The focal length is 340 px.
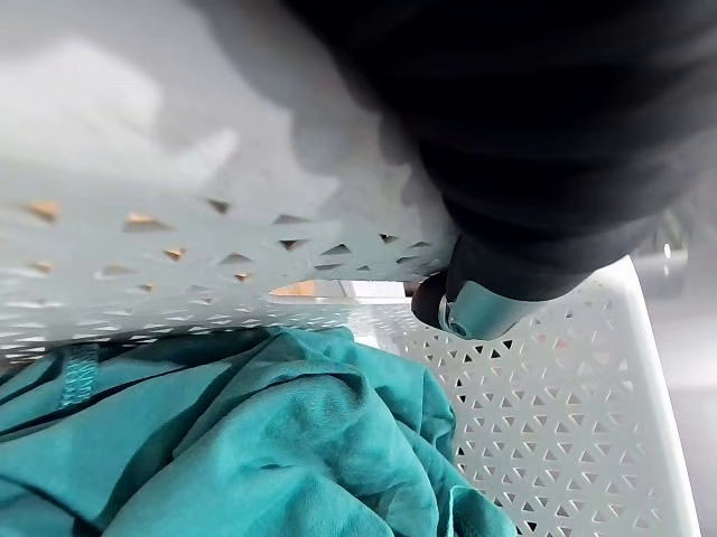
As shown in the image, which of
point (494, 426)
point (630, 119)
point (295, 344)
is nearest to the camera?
point (630, 119)

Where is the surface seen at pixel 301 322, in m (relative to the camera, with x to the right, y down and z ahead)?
(-0.031, 0.020, 0.163)

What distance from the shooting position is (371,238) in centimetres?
7.6

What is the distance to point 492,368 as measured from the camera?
21.3cm

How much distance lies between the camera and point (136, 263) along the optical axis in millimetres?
67

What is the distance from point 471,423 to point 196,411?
16.9 cm

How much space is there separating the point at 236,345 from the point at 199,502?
0.058 meters

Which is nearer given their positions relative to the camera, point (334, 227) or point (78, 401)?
point (334, 227)

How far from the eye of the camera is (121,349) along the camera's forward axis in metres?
0.129

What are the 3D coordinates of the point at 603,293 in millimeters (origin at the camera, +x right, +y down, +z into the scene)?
(118, 6, 168)

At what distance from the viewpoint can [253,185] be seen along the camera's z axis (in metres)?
0.054

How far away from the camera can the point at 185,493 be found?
3.78 inches

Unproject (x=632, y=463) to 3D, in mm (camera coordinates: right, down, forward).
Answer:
(126, 86, 159)

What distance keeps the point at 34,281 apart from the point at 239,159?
52 mm

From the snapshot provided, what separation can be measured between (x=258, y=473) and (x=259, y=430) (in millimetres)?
13

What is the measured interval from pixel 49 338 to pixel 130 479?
0.169 feet

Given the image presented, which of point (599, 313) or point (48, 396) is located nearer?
point (48, 396)

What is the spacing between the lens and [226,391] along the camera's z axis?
0.118 meters

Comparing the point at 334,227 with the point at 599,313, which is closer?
the point at 334,227

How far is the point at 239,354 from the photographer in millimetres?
135

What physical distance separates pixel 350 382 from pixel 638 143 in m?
0.115

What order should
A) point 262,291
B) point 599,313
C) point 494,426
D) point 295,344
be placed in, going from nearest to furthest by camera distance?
point 262,291 → point 295,344 → point 599,313 → point 494,426

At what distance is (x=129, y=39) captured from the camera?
0.111ft
